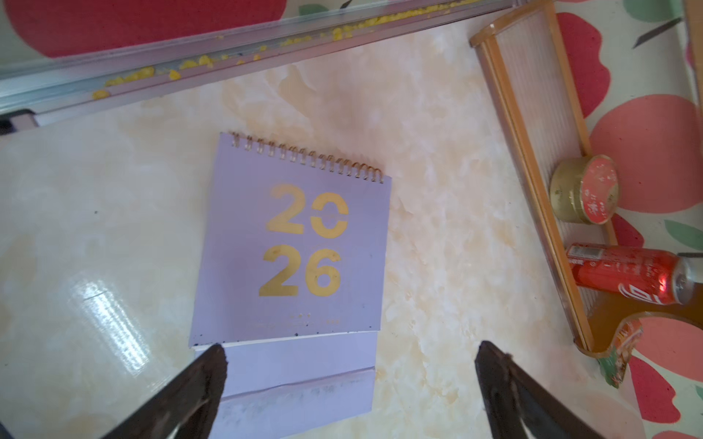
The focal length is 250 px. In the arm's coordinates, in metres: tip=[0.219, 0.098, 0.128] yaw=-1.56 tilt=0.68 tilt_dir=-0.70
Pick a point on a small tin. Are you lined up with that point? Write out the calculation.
Small tin: at (584, 186)
Spot straight below the gripper: (283, 288)
Error right in the picture: about 0.417 m
Error up in the picture: about 0.093 m
Picture right, in the arm's axes = (cos(yaw), sin(yaw)) = (cos(-1.56), sin(-1.56)) = (0.011, -1.000)
Picture up, in the arm's axes = (-sin(yaw), cos(yaw)) = (1.000, 0.011)
Move = error right * picture right + error up * picture up = 0.417 * (0.011, -1.000) + 0.093 * (1.000, 0.011) = (0.098, -0.416) m
New position = tip + move = (0.219, 0.098) + (0.098, -0.416) = (0.317, -0.318) m
Length of the move = sqrt(0.098^2 + (-0.416)^2) = 0.427 m
Lined up (within 0.02 m)? 0.427 >= 0.02, so no
